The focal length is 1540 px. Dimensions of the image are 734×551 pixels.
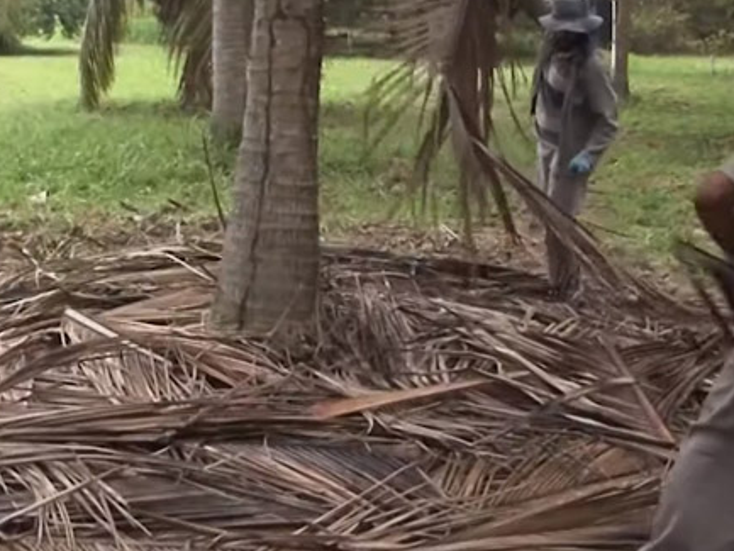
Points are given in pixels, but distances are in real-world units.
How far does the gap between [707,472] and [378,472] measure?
103 centimetres

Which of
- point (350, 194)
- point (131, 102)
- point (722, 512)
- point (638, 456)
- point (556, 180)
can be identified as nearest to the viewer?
point (722, 512)

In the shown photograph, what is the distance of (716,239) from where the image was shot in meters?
4.12

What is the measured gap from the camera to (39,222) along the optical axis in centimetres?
898

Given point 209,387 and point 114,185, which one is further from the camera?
point 114,185

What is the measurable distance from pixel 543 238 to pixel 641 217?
4.10 meters

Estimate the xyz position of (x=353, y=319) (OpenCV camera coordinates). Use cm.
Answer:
(-5, 16, 543)

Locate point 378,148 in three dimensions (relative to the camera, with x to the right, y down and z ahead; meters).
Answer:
(0.05, -0.48, 5.83)

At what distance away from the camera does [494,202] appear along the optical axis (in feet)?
19.0

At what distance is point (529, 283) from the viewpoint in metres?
6.29

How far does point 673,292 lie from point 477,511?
3.04 metres

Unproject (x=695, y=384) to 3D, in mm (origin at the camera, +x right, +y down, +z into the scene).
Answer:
(1092, 361, 5067)

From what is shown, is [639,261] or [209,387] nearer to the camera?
[209,387]

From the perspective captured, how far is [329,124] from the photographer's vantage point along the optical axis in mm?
13312

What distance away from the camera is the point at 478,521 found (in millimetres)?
4220

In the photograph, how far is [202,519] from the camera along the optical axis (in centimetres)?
427

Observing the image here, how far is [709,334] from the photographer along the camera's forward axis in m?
5.35

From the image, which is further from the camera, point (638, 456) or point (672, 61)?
point (672, 61)

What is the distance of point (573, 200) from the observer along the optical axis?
283 inches

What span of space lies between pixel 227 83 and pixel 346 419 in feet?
26.4

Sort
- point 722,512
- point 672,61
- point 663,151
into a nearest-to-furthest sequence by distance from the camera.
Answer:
point 722,512 → point 663,151 → point 672,61

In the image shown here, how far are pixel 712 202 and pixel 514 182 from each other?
175cm

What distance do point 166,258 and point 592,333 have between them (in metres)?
1.79
